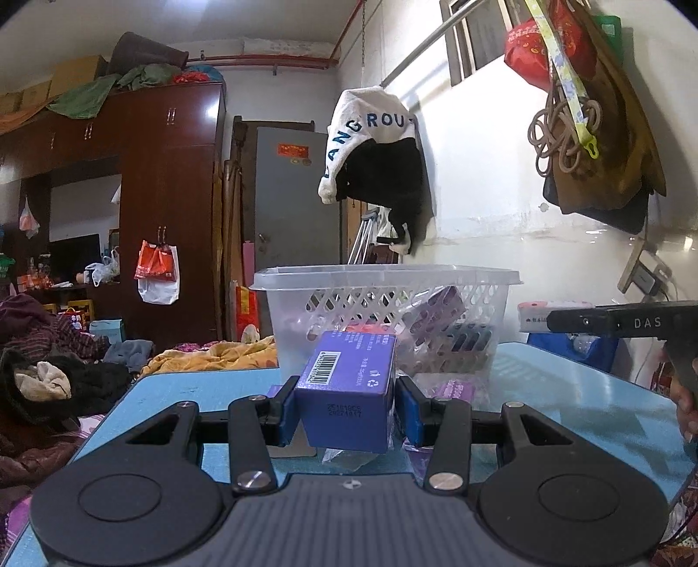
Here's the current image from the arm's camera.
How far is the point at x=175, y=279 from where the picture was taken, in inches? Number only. 83.6
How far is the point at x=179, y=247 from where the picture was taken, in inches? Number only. 84.9
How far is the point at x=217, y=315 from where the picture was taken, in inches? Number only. 92.7
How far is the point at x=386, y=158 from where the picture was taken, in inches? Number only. 54.8
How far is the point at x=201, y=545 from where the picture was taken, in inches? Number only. 1.6
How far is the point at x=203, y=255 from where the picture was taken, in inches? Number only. 87.8
